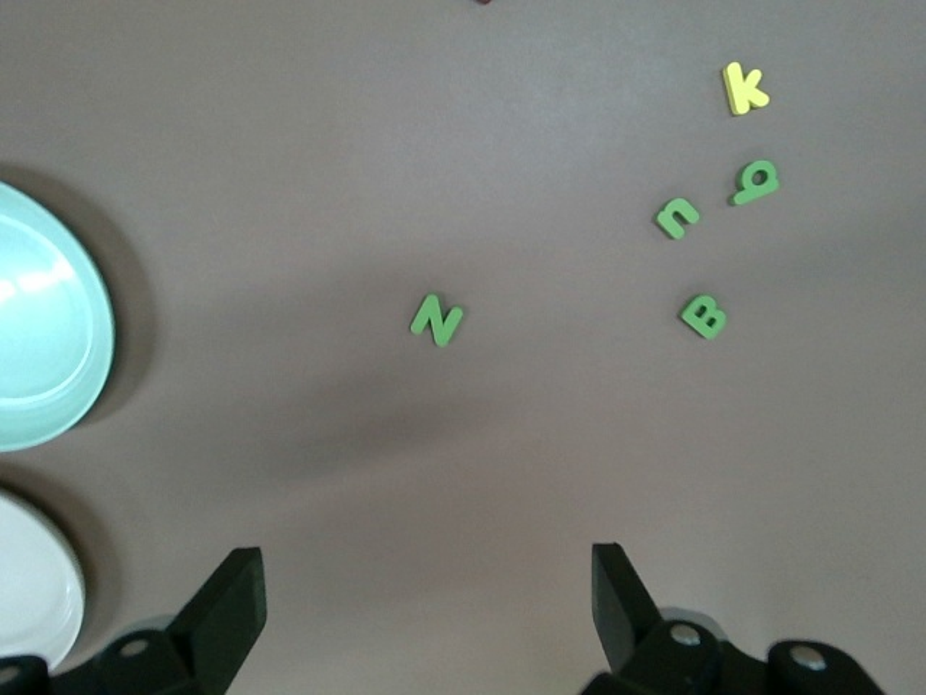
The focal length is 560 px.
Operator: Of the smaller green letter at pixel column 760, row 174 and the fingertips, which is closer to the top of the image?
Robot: the smaller green letter at pixel column 760, row 174
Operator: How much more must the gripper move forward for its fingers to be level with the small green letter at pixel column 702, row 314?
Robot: 257 millimeters
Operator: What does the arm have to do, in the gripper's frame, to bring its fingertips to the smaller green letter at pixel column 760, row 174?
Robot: 221 millimeters right; 156 millimeters up; 245 millimeters forward
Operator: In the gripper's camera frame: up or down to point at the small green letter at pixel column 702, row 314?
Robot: up
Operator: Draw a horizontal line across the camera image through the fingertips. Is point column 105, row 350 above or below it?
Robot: above
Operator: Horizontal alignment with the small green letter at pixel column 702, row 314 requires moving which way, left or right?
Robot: right
